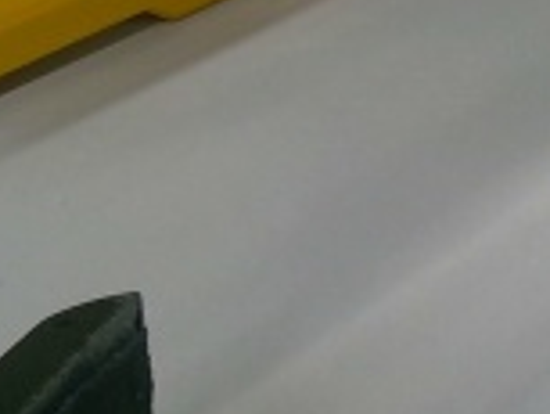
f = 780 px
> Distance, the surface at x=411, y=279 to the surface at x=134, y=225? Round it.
The estimated distance from the surface at x=134, y=225 to the surface at x=411, y=279 is 8 centimeters.
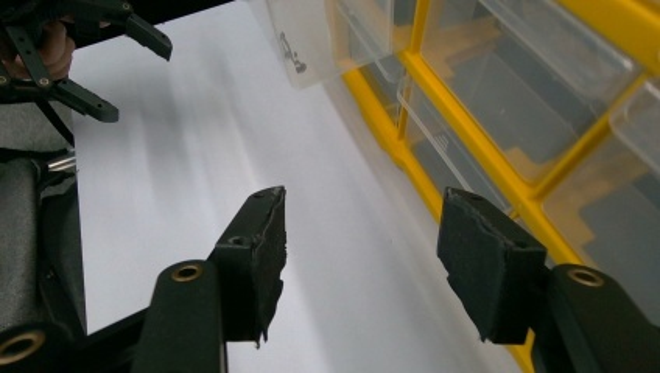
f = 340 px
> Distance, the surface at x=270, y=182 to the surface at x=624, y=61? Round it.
The estimated distance from the surface at x=624, y=61 to the surface at x=270, y=182 is 28 centimeters.
